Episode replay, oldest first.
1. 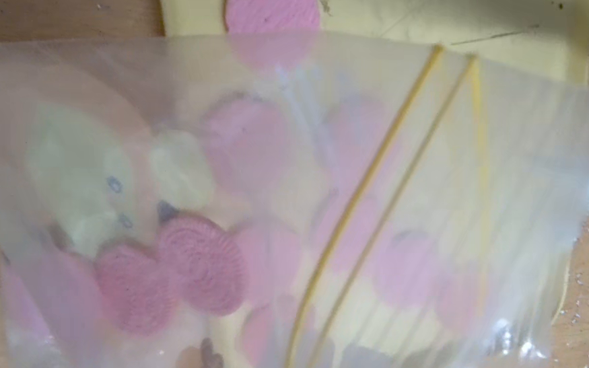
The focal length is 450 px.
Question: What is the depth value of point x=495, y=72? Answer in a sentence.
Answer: The range from the camera to point x=495, y=72 is 25.5 centimetres.

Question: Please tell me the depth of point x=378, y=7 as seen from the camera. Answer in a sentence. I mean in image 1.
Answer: The estimated depth of point x=378, y=7 from the camera is 22.7 centimetres.

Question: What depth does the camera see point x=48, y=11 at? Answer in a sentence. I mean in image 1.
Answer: Measured from the camera, point x=48, y=11 is 18.6 centimetres away.

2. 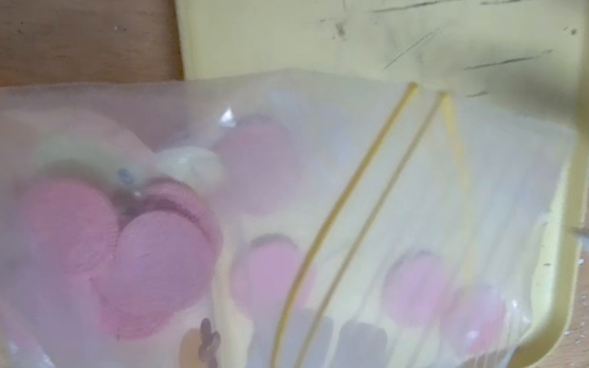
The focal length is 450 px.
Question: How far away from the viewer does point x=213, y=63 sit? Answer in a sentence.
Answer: The distance from the camera to point x=213, y=63 is 20.5 centimetres.

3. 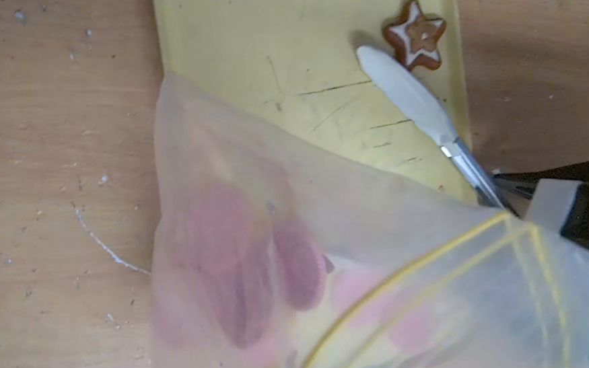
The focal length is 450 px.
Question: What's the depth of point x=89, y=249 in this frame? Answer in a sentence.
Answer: The camera is separated from point x=89, y=249 by 28.0 centimetres.

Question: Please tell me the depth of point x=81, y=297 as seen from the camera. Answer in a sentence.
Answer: The camera is separated from point x=81, y=297 by 27.8 centimetres.

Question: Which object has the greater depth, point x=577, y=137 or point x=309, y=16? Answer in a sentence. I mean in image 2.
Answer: Out of point x=577, y=137 and point x=309, y=16, the one further from the camera is point x=577, y=137.

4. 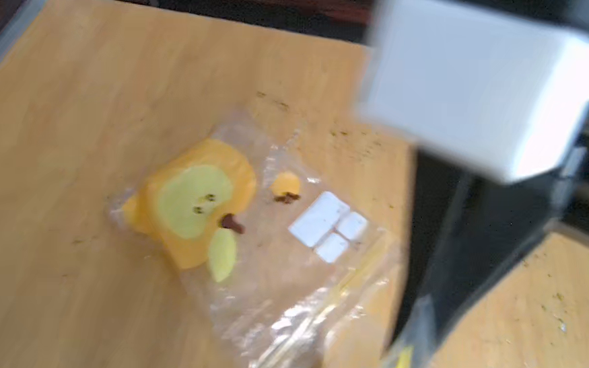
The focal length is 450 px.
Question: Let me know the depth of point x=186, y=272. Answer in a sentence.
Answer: The camera's distance to point x=186, y=272 comes out to 37.5 centimetres.

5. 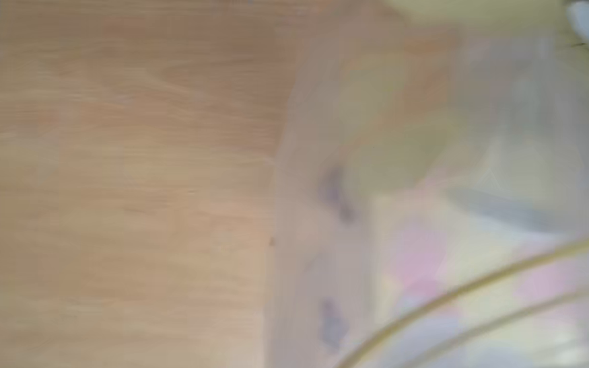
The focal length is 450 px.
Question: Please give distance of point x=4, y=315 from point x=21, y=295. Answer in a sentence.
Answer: The distance from point x=4, y=315 to point x=21, y=295 is 2.0 centimetres.

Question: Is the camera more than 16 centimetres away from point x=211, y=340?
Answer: Yes

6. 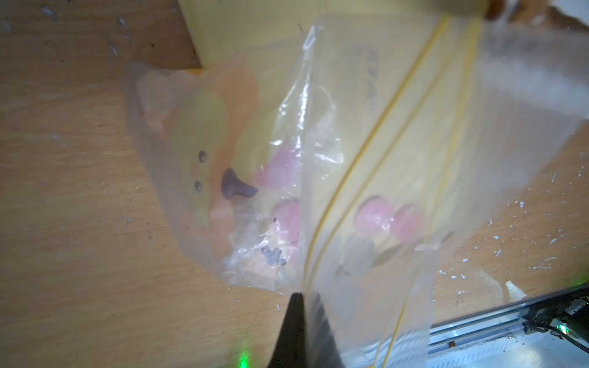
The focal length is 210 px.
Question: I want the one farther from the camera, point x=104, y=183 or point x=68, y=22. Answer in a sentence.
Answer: Checking point x=104, y=183 against point x=68, y=22, the farther from the camera turns out to be point x=104, y=183.

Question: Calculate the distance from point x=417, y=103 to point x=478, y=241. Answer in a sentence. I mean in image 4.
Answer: Measured point to point, point x=417, y=103 and point x=478, y=241 are 7.7 centimetres apart.

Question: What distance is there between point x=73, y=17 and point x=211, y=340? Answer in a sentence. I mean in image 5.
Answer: As the crow flies, point x=73, y=17 to point x=211, y=340 is 24.5 centimetres.

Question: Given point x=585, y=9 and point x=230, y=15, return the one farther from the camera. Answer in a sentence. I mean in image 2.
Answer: As for point x=585, y=9 and point x=230, y=15, the farther away is point x=585, y=9.

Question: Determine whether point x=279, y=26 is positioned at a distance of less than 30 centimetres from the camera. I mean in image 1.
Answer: Yes

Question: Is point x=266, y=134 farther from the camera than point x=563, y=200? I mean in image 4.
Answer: Yes

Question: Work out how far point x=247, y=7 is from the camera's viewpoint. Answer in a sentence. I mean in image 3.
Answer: From the look of it, point x=247, y=7 is 31.5 centimetres from the camera.

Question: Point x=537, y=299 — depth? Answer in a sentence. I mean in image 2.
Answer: The picture puts point x=537, y=299 at a depth of 29.8 centimetres.

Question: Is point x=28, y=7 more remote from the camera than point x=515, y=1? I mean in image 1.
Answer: No

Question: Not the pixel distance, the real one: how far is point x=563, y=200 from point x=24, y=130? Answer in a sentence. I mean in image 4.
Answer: The vector from point x=563, y=200 to point x=24, y=130 has a length of 48.1 centimetres.

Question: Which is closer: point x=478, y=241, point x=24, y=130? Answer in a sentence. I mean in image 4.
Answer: Looking at point x=478, y=241 and point x=24, y=130, what sits nearer the lens is point x=478, y=241.

